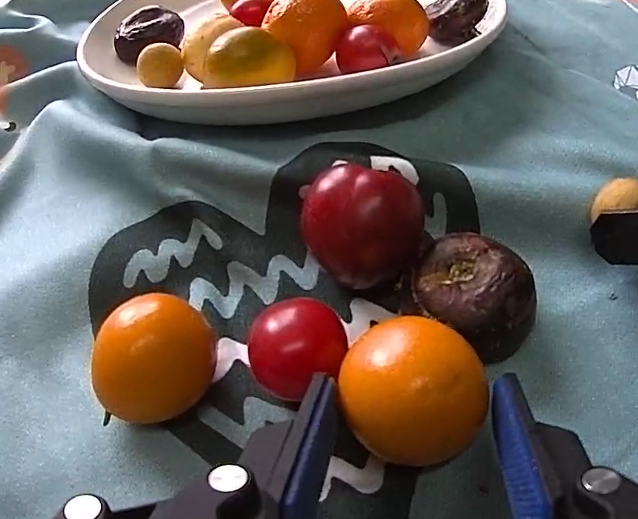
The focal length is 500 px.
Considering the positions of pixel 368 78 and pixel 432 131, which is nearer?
pixel 368 78

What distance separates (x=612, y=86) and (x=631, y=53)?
0.159ft

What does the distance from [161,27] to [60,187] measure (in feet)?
0.377

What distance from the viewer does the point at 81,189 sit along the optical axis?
20.6 cm

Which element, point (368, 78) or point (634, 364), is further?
point (368, 78)

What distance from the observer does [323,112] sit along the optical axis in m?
0.200

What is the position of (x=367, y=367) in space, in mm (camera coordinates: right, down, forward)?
(10, 23, 105)

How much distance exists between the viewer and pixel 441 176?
17.4 cm

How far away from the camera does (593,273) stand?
0.515ft

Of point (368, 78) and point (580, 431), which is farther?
point (368, 78)

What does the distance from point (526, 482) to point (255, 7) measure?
0.885 feet

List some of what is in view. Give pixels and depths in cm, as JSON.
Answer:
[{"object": "red plum", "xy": [362, 225], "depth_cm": 14.6}, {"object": "dark wrinkled fruit", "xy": [475, 286], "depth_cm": 13.7}, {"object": "small red tomato", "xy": [297, 349], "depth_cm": 12.8}, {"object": "orange", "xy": [413, 389], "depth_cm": 9.7}]

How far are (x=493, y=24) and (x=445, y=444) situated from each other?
209 mm

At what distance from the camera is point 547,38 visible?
0.267 metres

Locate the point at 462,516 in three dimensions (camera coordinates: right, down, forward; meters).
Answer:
(0.035, 0.067, 0.113)

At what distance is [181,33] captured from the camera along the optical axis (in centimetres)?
27.3

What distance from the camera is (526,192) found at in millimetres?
171

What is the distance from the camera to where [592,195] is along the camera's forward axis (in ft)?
0.552
